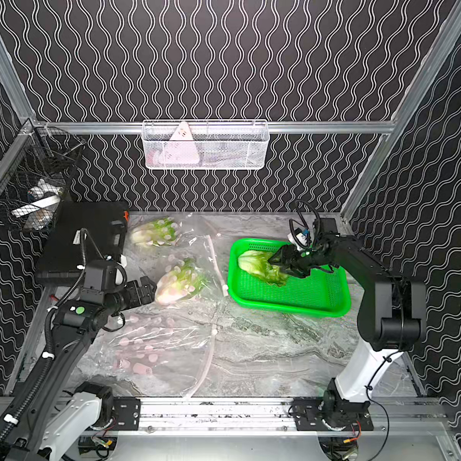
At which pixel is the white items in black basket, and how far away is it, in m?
(40, 208), 0.737 m
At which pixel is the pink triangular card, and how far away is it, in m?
(174, 153), 0.893 m
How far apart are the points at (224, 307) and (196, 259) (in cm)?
19.0
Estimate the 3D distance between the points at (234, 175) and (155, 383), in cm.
78.9
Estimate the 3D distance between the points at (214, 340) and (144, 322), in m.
0.222
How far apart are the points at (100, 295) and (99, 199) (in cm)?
73.6
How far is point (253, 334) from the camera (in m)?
0.904
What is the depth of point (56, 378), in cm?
45.7
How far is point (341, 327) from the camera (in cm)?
91.6
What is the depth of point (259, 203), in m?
1.240
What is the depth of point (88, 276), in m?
0.584
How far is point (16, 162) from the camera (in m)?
0.822
